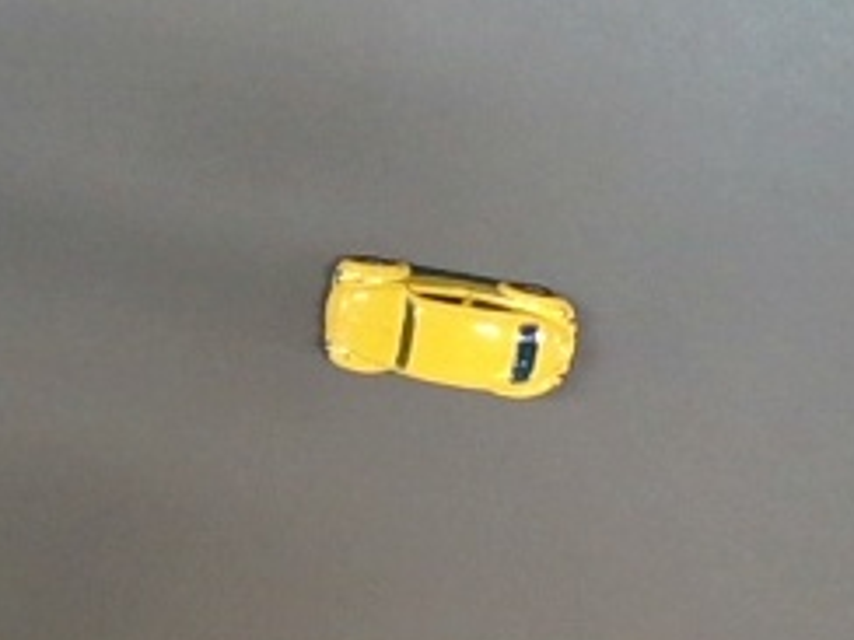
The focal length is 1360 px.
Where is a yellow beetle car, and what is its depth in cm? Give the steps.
Position in the image: (425, 323)
Edge pixels: (328, 309), (573, 349)
Apparent span = √((573 - 328)² + (349 - 309)²) = 248 px
True span ≈ 10.2 cm
Distance from the camera = focal length · true span / apparent span = 1360 · 10.2 / 248 = 55.9 cm
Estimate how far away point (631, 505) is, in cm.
59.8
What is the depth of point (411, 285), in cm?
55.8
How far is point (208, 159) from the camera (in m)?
0.578
